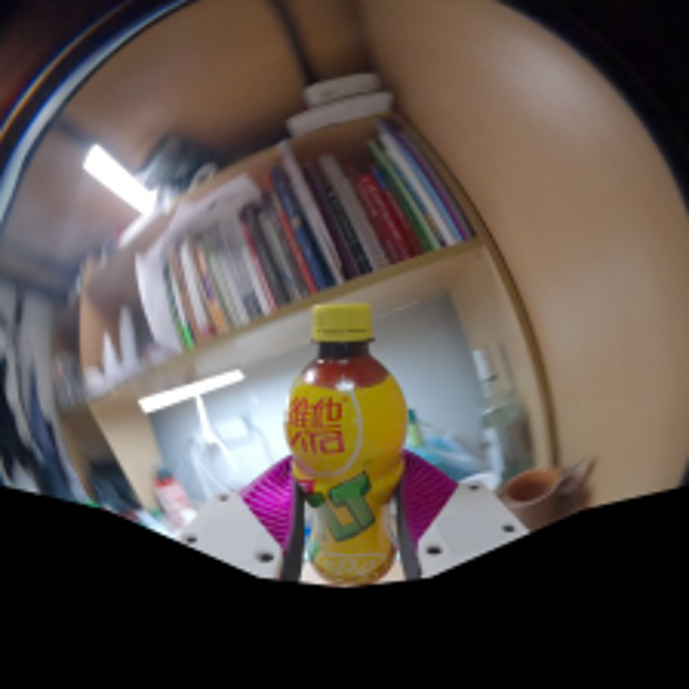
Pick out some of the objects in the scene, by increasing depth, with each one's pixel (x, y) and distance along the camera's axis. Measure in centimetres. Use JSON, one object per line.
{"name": "book", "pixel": [459, 219], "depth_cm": 37.5}
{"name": "book", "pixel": [444, 223], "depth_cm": 37.9}
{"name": "clear glass bottle", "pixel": [502, 416], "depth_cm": 38.9}
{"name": "book", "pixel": [306, 198], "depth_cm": 40.8}
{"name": "book", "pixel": [346, 241], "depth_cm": 41.9}
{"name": "book", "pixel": [306, 244], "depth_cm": 42.2}
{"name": "book", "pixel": [330, 167], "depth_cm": 42.9}
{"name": "book", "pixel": [395, 244], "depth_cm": 43.7}
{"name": "book", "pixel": [404, 226], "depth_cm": 43.8}
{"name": "book", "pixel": [386, 167], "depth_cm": 44.1}
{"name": "book", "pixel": [281, 216], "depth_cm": 44.2}
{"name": "book", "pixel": [293, 287], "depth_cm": 44.9}
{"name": "book", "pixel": [216, 315], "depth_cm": 45.2}
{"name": "book", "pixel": [186, 253], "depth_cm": 46.0}
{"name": "book", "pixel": [250, 253], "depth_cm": 46.6}
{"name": "book", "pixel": [238, 278], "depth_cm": 46.8}
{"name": "book", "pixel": [179, 284], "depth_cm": 47.3}

